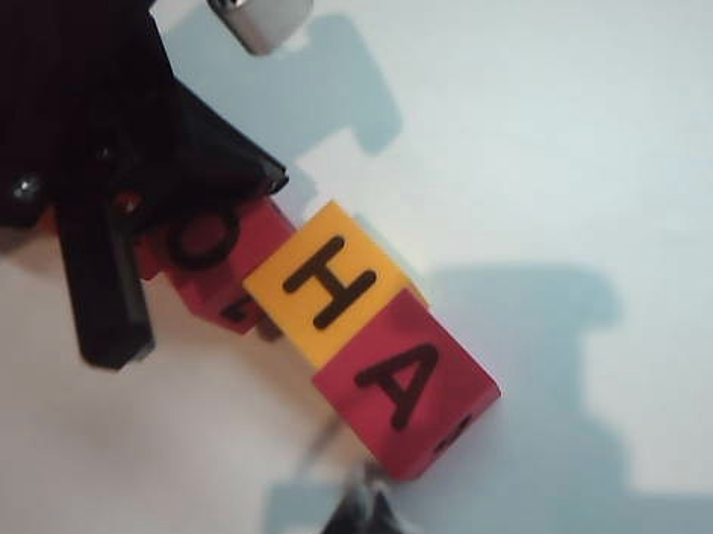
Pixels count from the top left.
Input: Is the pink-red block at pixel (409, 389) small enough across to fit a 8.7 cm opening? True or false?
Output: true
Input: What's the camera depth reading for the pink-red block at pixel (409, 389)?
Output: about 25.6 cm
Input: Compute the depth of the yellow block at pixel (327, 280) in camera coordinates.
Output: about 27.4 cm
